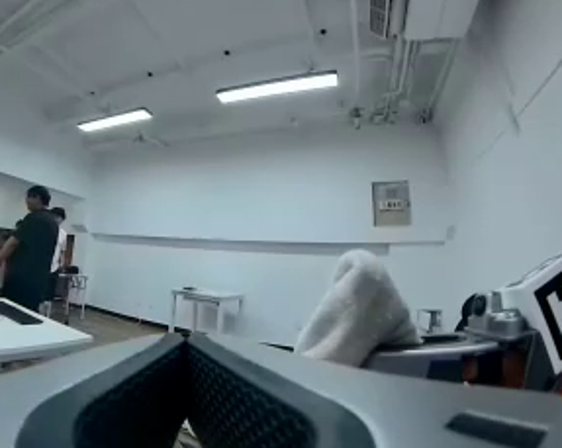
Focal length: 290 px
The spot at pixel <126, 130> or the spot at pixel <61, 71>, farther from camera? I think the spot at pixel <126, 130>.
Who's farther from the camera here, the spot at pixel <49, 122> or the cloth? The spot at pixel <49, 122>, by depth.
